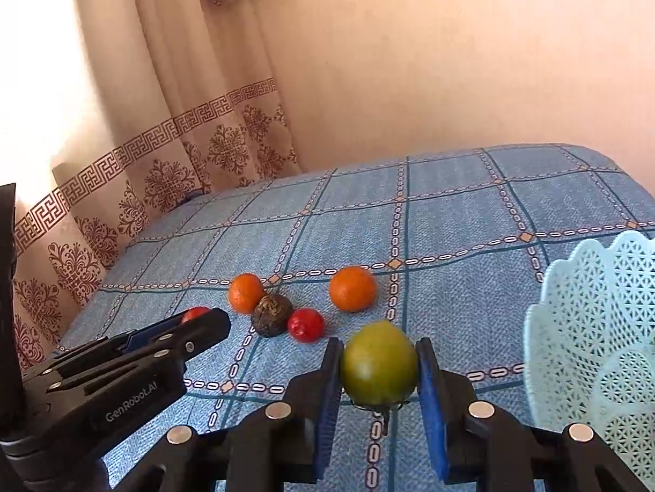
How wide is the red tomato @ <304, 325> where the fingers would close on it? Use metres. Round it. Looks like 0.03 metres.
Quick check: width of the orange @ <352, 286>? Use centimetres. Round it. About 4 centimetres.
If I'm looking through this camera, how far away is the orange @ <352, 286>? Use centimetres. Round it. 26 centimetres or so.
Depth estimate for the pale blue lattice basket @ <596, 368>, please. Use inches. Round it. It's 7 inches away.
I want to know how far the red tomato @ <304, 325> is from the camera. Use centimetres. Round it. I'd estimate 25 centimetres.
